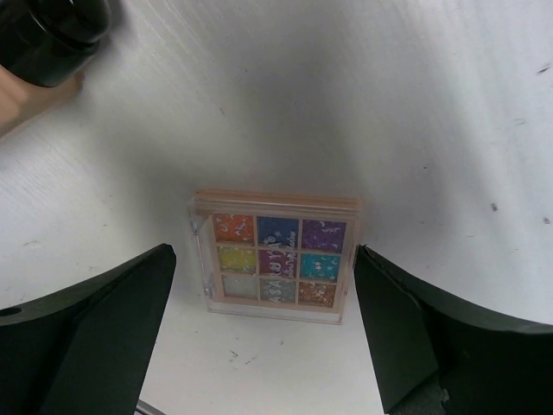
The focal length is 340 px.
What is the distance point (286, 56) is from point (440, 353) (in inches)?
3.62

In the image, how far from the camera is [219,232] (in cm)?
15.4

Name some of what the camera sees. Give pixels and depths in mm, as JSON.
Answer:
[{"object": "white table", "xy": [415, 104], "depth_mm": 110}]

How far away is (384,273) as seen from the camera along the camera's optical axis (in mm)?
107

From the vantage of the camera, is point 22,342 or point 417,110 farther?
point 417,110

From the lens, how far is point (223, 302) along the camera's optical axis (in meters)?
0.188

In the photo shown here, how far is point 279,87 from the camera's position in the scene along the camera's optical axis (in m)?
0.112

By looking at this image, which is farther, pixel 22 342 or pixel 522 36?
pixel 522 36

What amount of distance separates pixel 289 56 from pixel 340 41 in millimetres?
16

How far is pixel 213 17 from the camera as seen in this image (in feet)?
0.333

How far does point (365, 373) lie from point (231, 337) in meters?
0.092

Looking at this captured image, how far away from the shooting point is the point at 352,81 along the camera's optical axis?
0.356 ft

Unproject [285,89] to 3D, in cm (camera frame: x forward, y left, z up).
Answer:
(11.3, -0.3, 4.1)

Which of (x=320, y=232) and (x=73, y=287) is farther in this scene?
(x=320, y=232)

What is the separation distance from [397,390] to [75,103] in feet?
0.477

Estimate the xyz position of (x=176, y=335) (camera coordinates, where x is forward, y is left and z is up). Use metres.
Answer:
(0.221, 0.066, -0.081)

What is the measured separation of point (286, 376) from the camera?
9.38 inches

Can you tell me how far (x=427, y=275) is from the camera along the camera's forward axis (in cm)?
15.9
